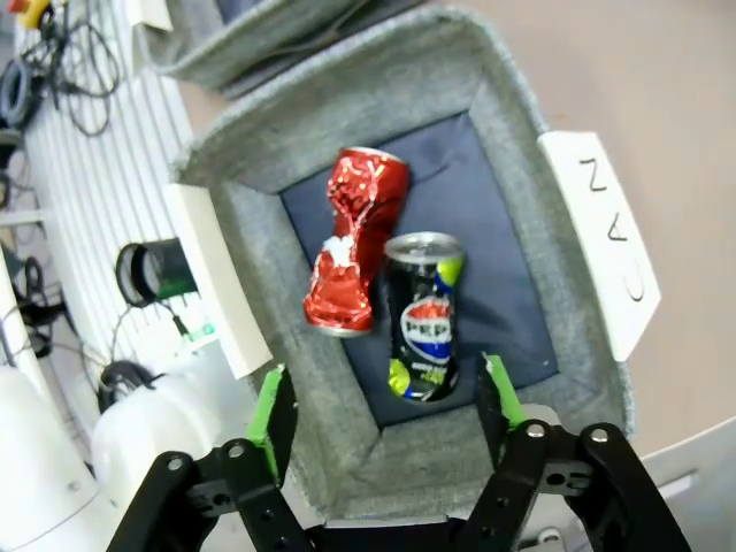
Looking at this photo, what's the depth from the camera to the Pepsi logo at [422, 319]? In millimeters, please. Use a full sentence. The camera sees the Pepsi logo at [422, 319] at a depth of 282 millimeters.
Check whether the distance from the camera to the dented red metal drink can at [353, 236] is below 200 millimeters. No
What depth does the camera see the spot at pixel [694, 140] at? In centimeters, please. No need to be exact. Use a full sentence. Seen from the camera, the spot at pixel [694, 140] lies at a depth of 24 centimeters.
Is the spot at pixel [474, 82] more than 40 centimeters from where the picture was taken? No
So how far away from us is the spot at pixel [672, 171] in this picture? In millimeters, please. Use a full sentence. The spot at pixel [672, 171] lies at roughly 254 millimeters from the camera.
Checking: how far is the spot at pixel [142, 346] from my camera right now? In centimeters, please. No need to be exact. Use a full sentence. The estimated depth of the spot at pixel [142, 346] from the camera is 61 centimeters.
